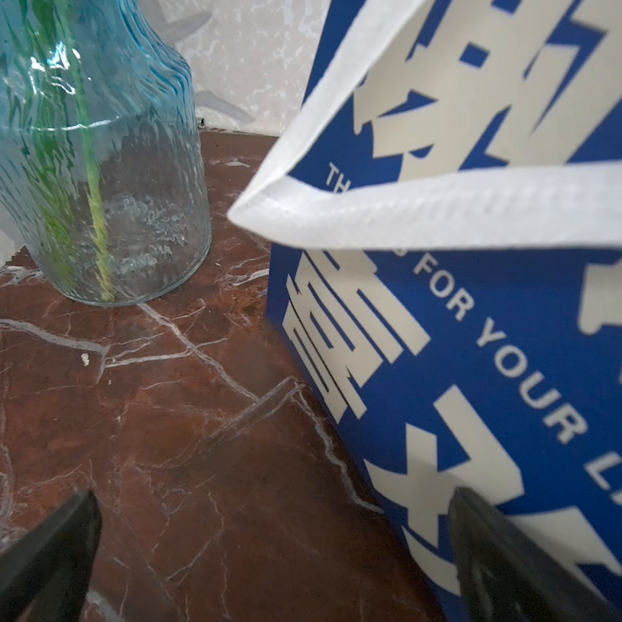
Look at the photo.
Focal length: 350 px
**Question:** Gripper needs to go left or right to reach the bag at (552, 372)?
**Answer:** right

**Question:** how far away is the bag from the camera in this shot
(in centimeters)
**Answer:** around 7.0 cm

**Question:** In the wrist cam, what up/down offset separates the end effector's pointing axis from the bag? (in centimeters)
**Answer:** up 4.6 cm

